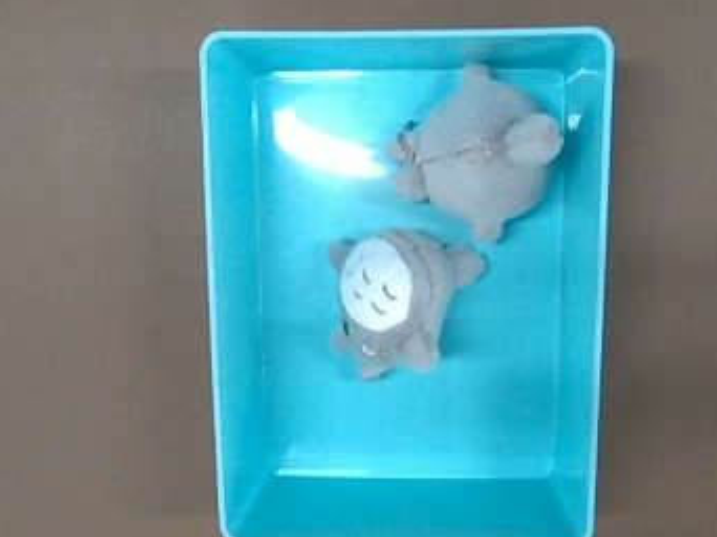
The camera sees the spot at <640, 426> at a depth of 59.3 centimetres.
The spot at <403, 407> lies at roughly 60.9 centimetres from the camera.
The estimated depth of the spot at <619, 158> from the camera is 57.8 centimetres.
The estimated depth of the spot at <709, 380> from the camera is 58.6 centimetres.
